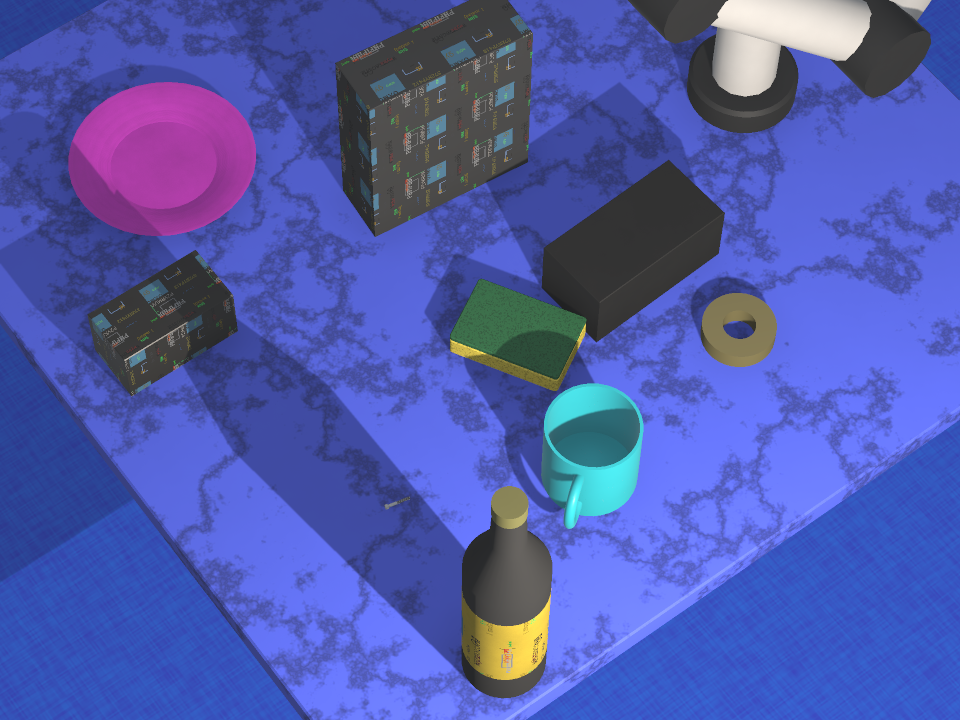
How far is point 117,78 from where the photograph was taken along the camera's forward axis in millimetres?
2761

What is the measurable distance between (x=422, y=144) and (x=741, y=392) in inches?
15.10

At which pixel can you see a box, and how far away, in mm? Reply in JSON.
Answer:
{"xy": [163, 322], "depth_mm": 2535}

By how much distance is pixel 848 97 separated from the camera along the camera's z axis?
275.7 centimetres

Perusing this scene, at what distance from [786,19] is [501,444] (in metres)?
0.479

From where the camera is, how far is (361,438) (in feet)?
8.365

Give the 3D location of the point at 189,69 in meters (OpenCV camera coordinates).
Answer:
(-0.296, -0.296, 2.768)

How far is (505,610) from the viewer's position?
2260 millimetres

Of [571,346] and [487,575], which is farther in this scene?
[571,346]

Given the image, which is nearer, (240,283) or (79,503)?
(240,283)

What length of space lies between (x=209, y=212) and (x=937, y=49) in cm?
144.9

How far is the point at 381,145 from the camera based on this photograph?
254.1 centimetres

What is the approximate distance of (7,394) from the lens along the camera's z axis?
346.8cm

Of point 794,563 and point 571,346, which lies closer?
point 571,346

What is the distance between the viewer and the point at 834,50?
2597 mm

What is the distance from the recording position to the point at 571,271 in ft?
8.399

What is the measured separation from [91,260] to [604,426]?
0.532m

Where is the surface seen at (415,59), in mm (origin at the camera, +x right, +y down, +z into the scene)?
(-60, -278, 2514)
